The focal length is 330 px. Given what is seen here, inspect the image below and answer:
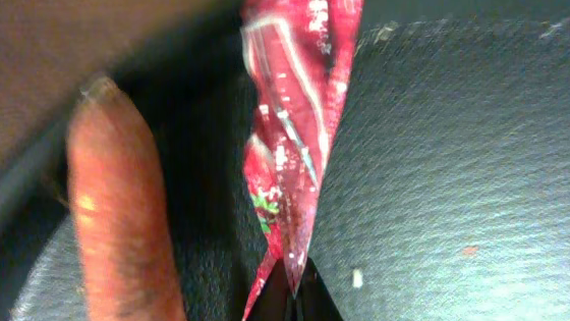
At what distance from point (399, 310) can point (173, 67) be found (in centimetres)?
10.6

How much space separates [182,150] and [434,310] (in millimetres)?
98

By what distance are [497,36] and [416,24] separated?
2.4 centimetres

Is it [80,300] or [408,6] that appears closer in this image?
[408,6]

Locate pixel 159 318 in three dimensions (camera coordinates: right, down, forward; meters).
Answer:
(-0.033, 0.042, 0.089)

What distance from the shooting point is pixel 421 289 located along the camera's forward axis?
108 mm

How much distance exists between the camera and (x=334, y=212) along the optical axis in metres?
0.105

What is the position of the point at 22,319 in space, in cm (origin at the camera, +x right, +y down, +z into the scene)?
(-8.8, 5.3, 11.4)

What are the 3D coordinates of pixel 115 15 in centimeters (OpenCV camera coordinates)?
(-5.0, -4.3, 10.0)

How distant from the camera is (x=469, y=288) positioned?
108 mm

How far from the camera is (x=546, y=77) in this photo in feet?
0.312

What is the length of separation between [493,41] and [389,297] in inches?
3.38

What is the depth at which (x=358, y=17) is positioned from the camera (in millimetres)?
91

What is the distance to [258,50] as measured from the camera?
91mm

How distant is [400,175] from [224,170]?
0.055m

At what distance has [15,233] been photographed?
0.103 meters

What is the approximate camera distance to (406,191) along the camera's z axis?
0.103 m

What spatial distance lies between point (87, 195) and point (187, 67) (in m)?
0.044

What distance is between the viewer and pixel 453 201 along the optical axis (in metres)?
0.103
